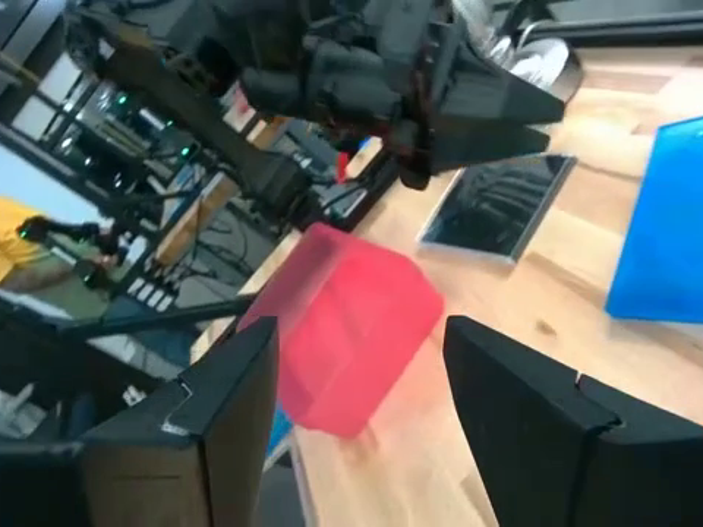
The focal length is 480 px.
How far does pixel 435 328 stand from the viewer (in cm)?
46.6

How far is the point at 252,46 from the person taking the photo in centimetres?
28.4

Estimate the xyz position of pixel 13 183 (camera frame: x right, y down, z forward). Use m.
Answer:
(-1.712, -0.404, 2.309)

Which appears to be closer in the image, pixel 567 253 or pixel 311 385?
pixel 567 253

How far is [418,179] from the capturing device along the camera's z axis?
37.7 cm

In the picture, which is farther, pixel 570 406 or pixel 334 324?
pixel 334 324

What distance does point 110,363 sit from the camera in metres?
0.678

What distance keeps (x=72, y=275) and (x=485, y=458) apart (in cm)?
211.4

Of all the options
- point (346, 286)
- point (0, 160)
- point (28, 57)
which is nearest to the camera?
point (346, 286)

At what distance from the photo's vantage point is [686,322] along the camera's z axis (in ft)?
1.016

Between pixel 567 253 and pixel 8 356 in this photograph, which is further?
pixel 8 356

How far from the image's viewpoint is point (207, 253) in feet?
5.962

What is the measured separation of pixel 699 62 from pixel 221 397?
1.684ft

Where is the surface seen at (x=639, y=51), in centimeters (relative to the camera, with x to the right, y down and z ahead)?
(28.4, -21.0, 48.1)

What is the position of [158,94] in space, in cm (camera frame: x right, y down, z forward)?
(-22.5, -19.7, 54.2)

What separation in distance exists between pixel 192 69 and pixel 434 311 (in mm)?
298

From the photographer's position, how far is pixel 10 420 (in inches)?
105.23

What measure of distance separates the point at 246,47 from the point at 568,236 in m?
0.301

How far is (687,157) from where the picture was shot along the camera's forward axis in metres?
0.371

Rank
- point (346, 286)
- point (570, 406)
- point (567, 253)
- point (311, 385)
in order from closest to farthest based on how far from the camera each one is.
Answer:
1. point (570, 406)
2. point (567, 253)
3. point (311, 385)
4. point (346, 286)

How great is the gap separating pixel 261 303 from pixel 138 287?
4.380 ft

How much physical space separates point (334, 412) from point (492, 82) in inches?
12.40

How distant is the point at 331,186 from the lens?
755 millimetres
